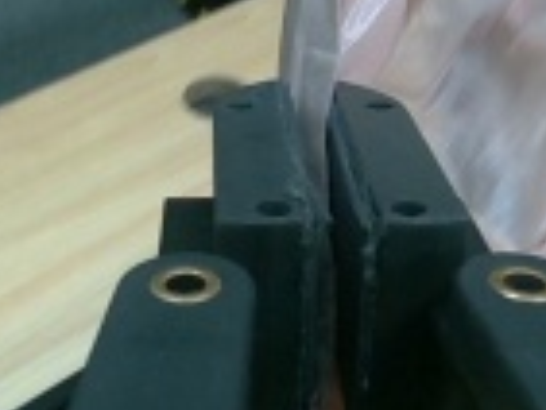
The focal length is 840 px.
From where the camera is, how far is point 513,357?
0.223ft

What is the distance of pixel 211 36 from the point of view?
643 mm

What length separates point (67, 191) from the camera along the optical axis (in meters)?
0.510

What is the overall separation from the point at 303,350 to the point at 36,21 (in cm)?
184.3

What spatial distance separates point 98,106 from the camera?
571mm

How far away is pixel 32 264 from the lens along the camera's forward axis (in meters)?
0.467

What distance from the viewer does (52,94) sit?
576 mm

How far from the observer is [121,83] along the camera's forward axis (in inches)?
23.31

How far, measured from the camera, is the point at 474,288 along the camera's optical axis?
0.077 metres

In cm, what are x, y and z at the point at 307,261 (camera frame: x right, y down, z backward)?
(0.3, 0.5, -8.4)

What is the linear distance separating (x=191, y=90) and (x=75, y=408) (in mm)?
540

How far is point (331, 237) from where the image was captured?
93mm

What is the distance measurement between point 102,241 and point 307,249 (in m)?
0.413

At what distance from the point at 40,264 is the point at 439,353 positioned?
0.410 m

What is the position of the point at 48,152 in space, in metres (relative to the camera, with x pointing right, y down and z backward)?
(-0.145, -0.034, -0.535)

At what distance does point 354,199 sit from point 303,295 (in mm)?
11

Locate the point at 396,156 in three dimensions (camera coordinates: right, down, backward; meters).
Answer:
(0.014, -0.005, -0.093)

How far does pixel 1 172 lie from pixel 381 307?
1.547 ft
